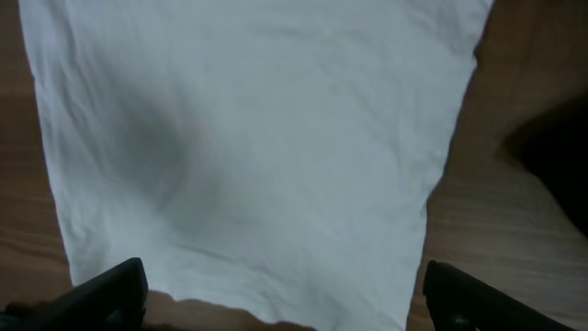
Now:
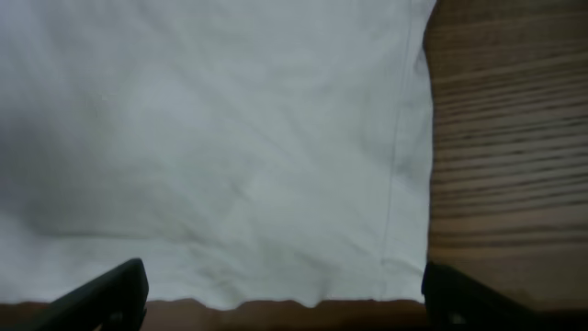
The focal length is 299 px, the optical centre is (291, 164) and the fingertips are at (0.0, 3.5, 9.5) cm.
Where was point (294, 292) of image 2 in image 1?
[315, 323]
